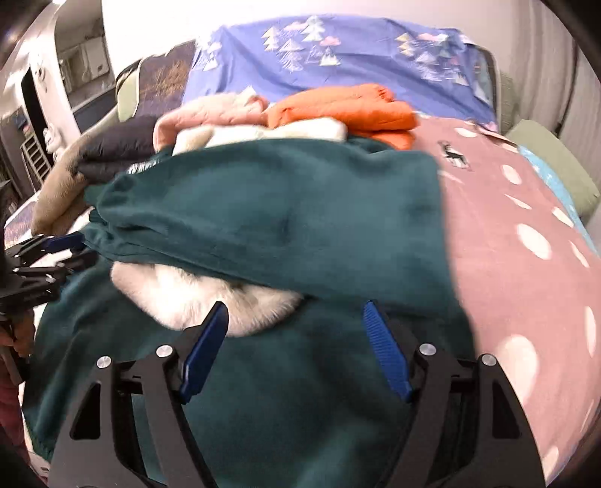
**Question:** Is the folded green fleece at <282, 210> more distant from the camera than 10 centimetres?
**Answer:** yes

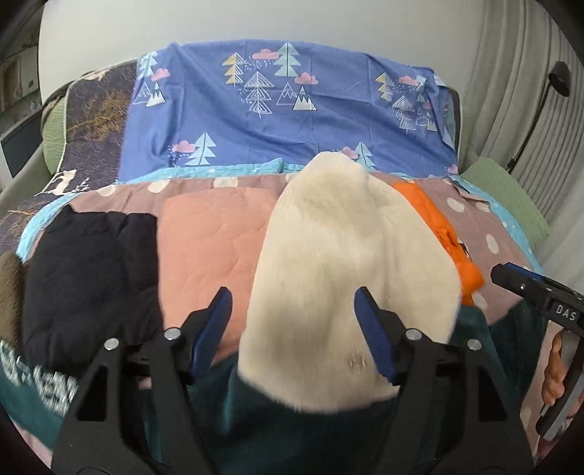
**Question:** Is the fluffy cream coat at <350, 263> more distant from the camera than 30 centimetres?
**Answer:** no

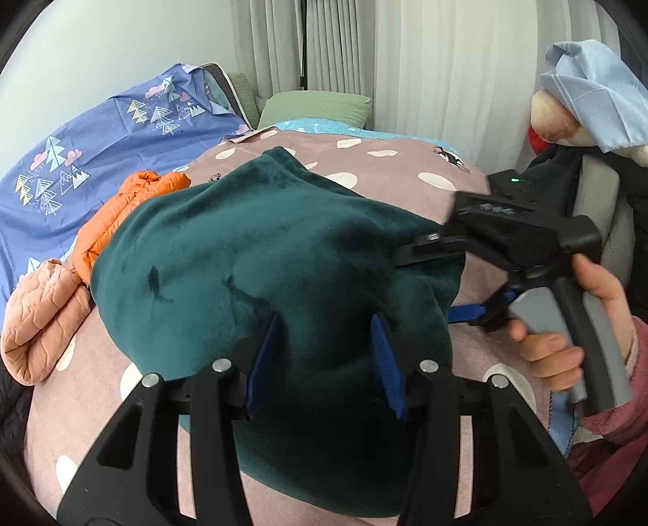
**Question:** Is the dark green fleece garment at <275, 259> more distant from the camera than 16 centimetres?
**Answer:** no

